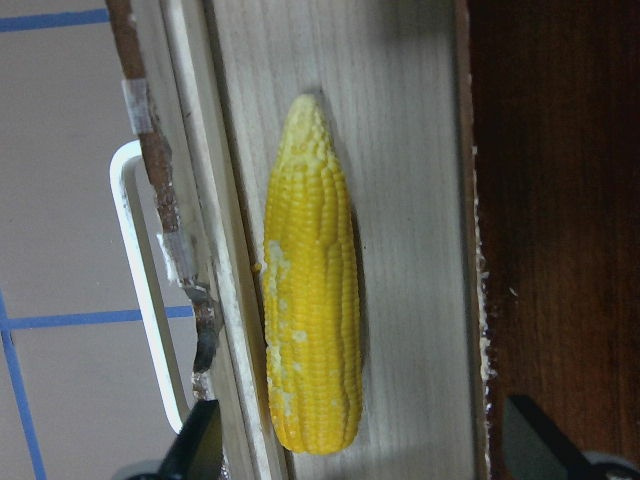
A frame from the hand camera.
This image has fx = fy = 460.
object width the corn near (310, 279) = 4.7 centimeters.
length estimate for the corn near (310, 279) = 17.8 centimeters.
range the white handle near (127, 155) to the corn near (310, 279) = 10.8 centimeters.
